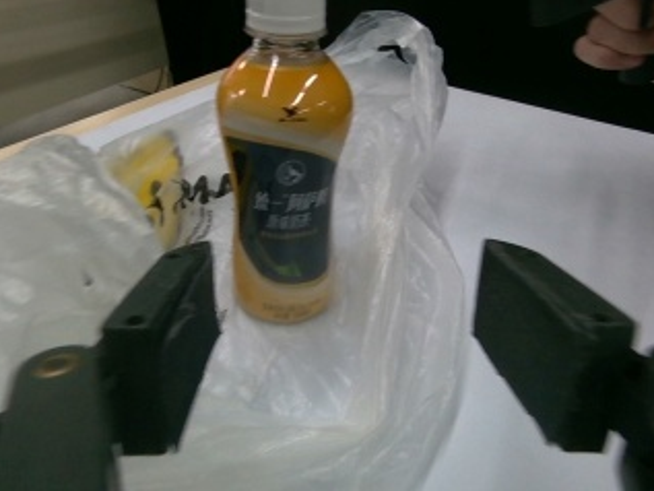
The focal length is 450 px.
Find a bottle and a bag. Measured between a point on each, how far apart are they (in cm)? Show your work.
Bottle: pixel (283, 97), depth ≈ 17.9 cm
Bag: pixel (327, 407), depth ≈ 21.4 cm
Difference across the image ≈ 13.8 cm
Depth difference = 21.4 − 17.9 = 3.5 cm
Total distance = √(difference across the image² + depth difference²) = √(13.8² + 3.5²) = 14.2 cm
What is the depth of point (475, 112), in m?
0.482
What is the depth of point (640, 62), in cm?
28.1
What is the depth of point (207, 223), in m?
0.308
